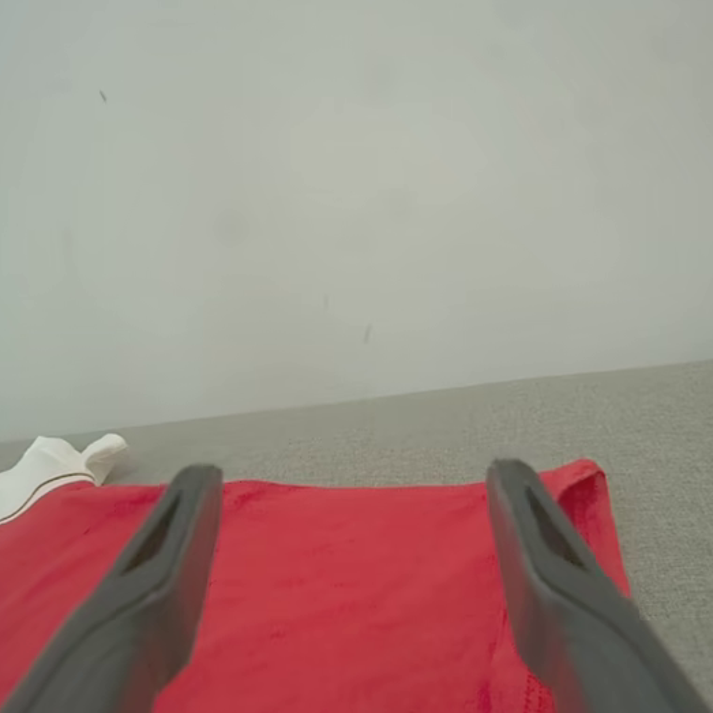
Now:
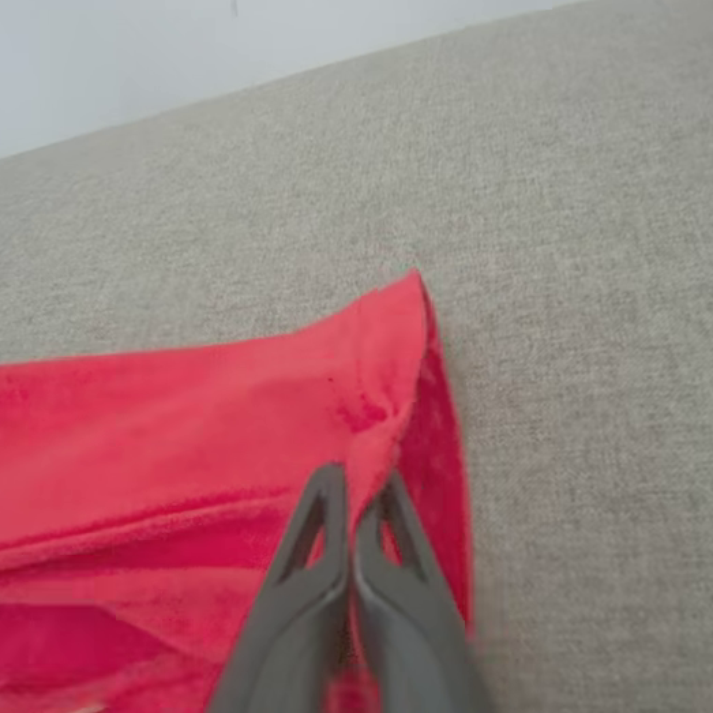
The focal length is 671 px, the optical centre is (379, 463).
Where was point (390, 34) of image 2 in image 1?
[476, 369]
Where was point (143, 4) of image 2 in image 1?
[304, 331]
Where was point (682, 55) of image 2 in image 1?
[707, 412]
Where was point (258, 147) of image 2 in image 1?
[430, 437]
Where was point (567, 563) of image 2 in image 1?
[699, 673]
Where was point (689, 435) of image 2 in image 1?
out of view
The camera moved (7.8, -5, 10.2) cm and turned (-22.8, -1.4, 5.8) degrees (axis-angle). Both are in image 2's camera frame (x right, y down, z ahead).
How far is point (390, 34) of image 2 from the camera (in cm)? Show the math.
Same point in image 1: (476, 369)
Lens distortion: small
With the camera's turn undone = (476, 369) rotated by (22.8, 1.4, -5.8) degrees = (483, 50)
Shift in x = 483 - 390 = 93 px
Pixels from centre = 483 - 379 = 104 px
Depth = (focal length * move right - pixels from centre * move ahead) / shift = (671 * 7.8 - 104 * 10.2) / 93 = (5233.8 - 1060.8) / 93 = 4173 / 93 = 44.9 cm
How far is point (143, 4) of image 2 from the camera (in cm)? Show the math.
Same point in image 1: (304, 331)
Lens distortion: small
With the camera's turn undone = (304, 331) rotated by (22.8, 1.4, -5.8) degrees = (278, 23)
Shift in x = 278 - 143 = 135 px
Pixels from centre = 278 - 379 = -101 px
Depth = (focal length * move right - pixels from centre * move ahead) / shift = (671 * 7.8 - (-101) * 10.2) / 135 = (5233.8 - (-1030.2)) / 135 = 6264 / 135 = 46.4 cm
